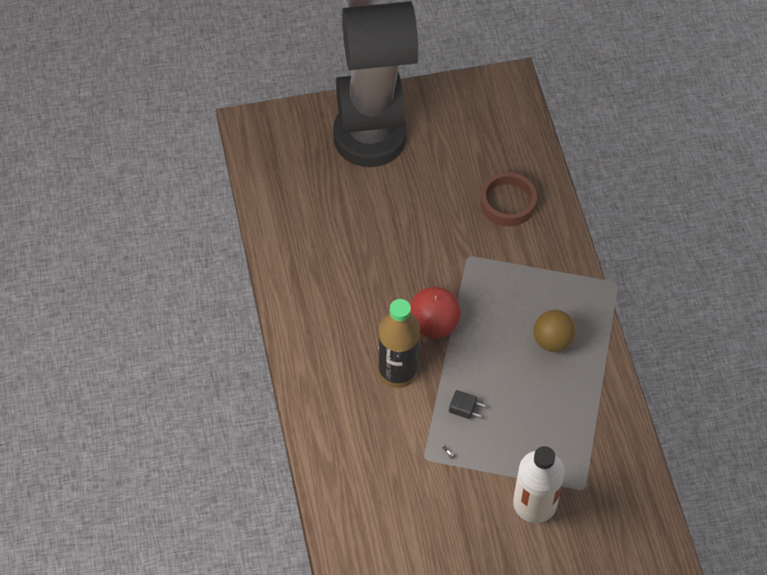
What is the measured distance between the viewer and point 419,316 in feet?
8.81

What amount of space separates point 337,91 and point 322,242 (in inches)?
9.98

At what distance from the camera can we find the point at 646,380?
3.52 m

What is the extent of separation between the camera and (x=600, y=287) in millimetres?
2789

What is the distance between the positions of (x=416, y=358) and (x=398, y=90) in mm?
458

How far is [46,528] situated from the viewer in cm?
333.0

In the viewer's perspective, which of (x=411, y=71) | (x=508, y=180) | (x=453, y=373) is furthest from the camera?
(x=411, y=71)

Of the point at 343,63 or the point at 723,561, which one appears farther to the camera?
the point at 343,63

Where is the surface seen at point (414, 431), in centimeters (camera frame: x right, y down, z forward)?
(4.7, 22.0, 265.0)

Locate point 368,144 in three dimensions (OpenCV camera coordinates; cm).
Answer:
(-2.6, -23.9, 289.1)

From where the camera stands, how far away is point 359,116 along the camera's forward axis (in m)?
2.81

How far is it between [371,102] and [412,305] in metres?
0.33

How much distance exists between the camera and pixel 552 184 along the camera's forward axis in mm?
2895

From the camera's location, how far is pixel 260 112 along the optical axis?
2.97m

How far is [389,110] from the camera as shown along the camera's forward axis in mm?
2814

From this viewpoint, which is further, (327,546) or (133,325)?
(133,325)

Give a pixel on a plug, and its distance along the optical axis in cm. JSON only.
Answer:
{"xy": [464, 404], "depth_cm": 265.1}

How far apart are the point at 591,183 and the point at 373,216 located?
1.03 m
